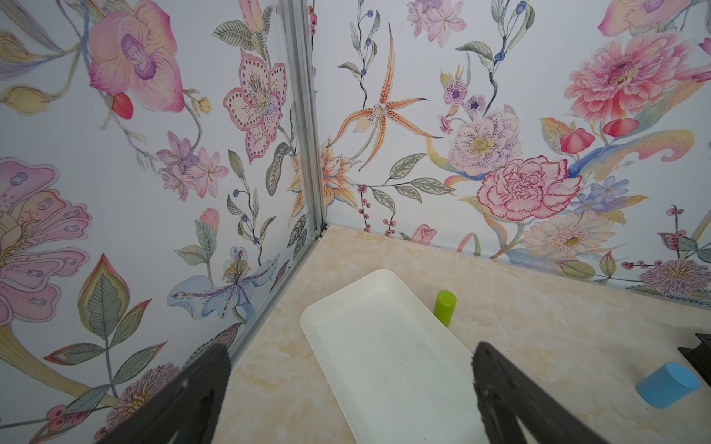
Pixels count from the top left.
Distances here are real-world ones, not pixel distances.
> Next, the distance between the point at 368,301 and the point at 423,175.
The distance is about 26.9 centimetres.
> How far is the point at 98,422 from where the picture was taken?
It's roughly 27.2 centimetres from the lens.
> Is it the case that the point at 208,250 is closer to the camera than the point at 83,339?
No
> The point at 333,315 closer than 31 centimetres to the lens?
No
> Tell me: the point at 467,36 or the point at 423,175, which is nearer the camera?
The point at 467,36 is closest.
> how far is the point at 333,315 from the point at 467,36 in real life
Roughly 48.4 centimetres.
